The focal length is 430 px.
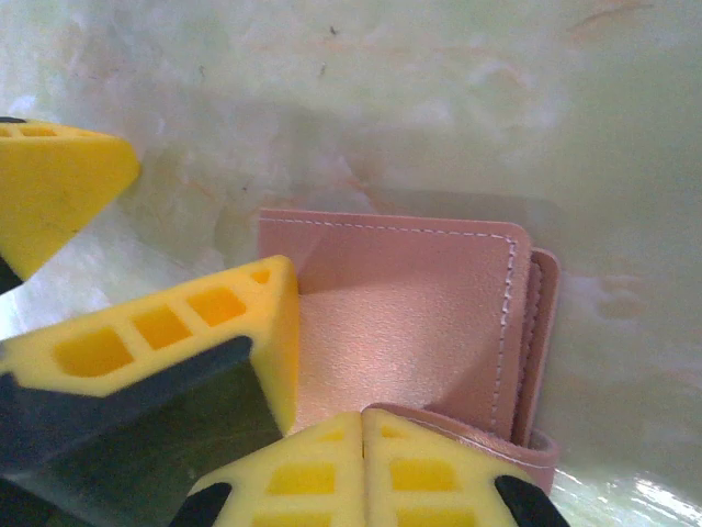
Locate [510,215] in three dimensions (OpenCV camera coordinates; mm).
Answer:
(35, -11, 96)

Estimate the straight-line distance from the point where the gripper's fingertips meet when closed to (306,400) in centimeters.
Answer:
3.4

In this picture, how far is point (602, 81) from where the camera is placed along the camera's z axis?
0.276 feet

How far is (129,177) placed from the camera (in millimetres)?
164

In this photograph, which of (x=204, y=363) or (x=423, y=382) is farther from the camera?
(x=423, y=382)

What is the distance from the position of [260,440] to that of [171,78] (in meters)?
0.128

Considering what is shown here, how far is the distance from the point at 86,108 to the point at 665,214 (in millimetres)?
209

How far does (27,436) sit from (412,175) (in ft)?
0.293

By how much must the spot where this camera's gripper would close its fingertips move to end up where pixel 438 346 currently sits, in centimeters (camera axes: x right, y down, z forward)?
(1.8, -1.7, 0.6)

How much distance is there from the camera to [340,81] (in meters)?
0.115

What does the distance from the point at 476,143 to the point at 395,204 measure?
2.5cm

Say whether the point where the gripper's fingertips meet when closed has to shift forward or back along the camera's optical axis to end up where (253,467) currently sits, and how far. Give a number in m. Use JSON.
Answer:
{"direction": "back", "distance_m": 0.025}

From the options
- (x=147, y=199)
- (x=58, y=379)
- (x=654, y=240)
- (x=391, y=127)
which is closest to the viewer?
(x=58, y=379)

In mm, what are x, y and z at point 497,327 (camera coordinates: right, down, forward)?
(31, 14, 92)

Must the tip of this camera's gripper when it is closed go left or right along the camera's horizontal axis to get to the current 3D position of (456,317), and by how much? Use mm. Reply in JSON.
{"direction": "right", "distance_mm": 21}

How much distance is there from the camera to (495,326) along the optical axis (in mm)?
92

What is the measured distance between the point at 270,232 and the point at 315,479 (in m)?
0.070

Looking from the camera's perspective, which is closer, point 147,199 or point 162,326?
point 162,326

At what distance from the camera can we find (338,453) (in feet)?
0.236

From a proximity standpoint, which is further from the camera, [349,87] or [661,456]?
[349,87]

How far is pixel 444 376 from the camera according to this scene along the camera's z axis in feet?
0.323

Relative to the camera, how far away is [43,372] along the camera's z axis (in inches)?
2.45

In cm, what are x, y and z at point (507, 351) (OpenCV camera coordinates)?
(3.3, 1.9, 9.1)

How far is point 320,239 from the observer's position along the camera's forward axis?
113mm

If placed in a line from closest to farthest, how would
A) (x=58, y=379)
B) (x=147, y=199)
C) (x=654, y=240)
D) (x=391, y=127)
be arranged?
(x=58, y=379), (x=654, y=240), (x=391, y=127), (x=147, y=199)

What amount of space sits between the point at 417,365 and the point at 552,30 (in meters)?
0.078

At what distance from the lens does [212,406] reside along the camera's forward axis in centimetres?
7.2
